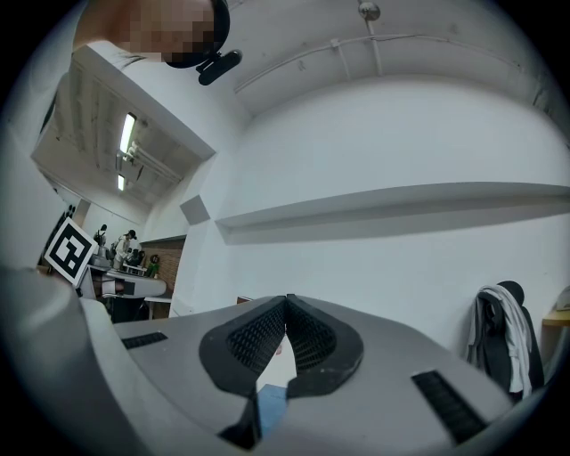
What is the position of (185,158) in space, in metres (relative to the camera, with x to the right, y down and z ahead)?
(-2.137, -1.481, 2.295)

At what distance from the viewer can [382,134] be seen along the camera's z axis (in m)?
0.555

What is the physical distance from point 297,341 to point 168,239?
2352 mm

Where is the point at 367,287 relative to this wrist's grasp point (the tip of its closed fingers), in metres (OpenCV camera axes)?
(0.358, 0.201, 0.396)

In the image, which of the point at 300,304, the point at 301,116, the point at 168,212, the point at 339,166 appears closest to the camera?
the point at 300,304

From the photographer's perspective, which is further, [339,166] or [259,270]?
[259,270]

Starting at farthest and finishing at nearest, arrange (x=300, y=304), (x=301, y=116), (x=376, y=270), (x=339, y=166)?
(x=301, y=116) → (x=339, y=166) → (x=376, y=270) → (x=300, y=304)

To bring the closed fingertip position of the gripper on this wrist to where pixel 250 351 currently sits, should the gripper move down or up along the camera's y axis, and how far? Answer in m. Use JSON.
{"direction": "down", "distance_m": 0.025}

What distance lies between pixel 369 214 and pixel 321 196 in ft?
0.866

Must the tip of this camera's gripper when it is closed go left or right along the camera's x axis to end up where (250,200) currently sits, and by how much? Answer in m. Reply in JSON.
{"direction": "left", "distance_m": 0.214}

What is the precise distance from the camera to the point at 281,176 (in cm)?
76.9

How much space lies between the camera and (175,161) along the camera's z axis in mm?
2341

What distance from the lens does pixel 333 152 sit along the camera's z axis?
65.9 cm

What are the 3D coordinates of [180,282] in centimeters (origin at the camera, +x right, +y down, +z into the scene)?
(-84.4, 43.6, 87.2)

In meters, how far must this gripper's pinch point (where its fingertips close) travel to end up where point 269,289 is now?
0.683

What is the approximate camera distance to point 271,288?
716 mm

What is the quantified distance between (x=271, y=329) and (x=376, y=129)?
0.975 meters

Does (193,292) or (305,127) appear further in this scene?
(305,127)

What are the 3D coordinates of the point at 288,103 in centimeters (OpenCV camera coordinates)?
(2.6, -151.4, 129.0)

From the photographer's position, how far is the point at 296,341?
0.286 ft

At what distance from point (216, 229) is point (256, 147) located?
2.610 feet

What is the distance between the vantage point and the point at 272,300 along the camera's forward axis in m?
0.098

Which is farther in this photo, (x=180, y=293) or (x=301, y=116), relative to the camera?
(x=301, y=116)

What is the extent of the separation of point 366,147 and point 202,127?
4.406 feet

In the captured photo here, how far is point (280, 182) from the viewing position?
2.472ft

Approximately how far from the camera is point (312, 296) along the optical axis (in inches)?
23.61

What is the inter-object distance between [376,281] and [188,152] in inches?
132.91
